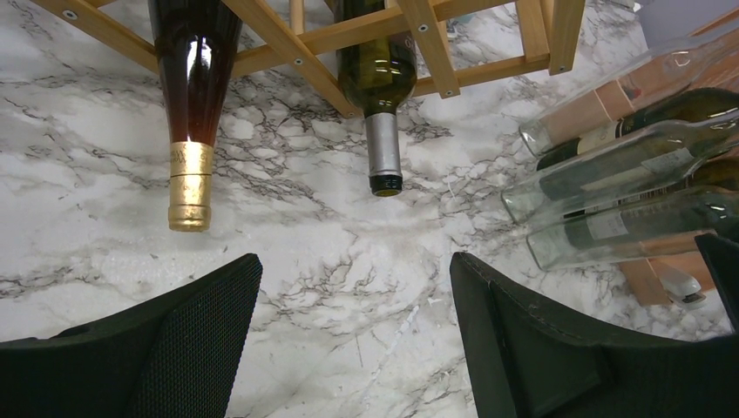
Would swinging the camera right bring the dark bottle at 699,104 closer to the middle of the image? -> Yes.
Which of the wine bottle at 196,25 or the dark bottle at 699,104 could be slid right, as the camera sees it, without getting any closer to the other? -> The dark bottle.
